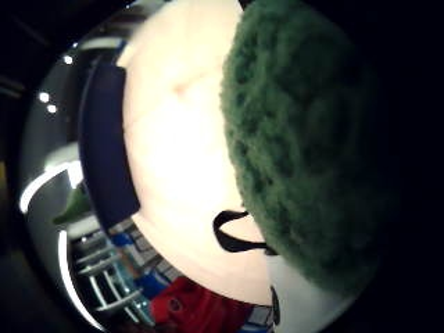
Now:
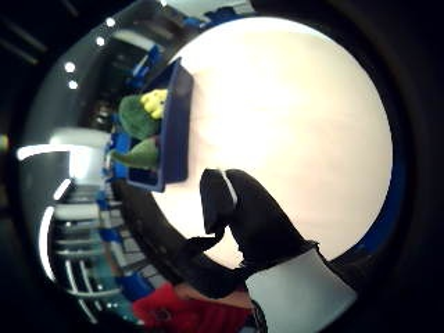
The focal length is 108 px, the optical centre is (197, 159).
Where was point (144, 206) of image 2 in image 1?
hidden
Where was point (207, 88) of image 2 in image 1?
[134, 76]
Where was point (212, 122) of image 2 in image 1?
[140, 132]
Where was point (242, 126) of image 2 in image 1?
[171, 137]
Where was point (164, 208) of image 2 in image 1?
[139, 228]
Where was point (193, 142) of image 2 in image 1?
[132, 162]
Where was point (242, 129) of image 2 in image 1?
[172, 143]
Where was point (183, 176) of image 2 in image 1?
[133, 207]
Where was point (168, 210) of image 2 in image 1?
[142, 231]
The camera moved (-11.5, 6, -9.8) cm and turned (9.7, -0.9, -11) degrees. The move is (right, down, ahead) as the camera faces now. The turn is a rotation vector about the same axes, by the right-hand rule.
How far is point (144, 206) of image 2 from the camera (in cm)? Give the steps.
Same point in image 1: hidden, so can't triangulate
Depth ~ 202.3 cm
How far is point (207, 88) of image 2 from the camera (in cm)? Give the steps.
Same point in image 1: (134, 76)
Lens distortion: too large to triangulate
Depth ~ 27.5 cm
